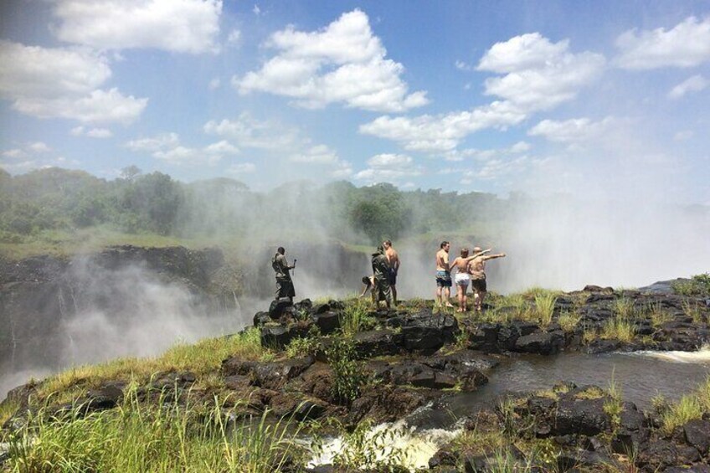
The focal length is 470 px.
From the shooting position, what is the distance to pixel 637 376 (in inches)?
369

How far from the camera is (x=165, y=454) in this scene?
13.8 feet

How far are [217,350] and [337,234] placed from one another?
34.3 m

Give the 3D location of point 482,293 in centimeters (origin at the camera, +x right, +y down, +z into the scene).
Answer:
(396, 177, 1452)

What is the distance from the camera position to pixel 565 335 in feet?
38.8

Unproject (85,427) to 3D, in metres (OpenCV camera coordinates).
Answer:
(-2.74, 1.94, 4.76)

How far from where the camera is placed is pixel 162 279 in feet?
106

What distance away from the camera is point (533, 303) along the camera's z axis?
50.7 feet

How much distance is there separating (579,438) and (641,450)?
30.9 inches

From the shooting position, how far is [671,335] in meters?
12.0

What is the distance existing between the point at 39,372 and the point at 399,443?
24.9m

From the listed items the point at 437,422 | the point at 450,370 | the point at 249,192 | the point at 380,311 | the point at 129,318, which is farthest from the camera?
the point at 249,192

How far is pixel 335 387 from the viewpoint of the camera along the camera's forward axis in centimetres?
879

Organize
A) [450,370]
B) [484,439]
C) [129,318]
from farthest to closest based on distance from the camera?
[129,318]
[450,370]
[484,439]

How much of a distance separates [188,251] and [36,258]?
9.47 metres

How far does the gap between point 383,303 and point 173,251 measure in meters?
24.1

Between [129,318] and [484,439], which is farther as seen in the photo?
[129,318]

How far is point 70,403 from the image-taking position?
9430 millimetres

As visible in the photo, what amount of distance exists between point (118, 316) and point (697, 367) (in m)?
29.4

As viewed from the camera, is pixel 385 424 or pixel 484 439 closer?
pixel 484 439

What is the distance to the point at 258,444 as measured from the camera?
14.3 feet

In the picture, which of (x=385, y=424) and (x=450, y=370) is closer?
(x=385, y=424)

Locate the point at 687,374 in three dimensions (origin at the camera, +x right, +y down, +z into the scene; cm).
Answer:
(670, 278, 944)
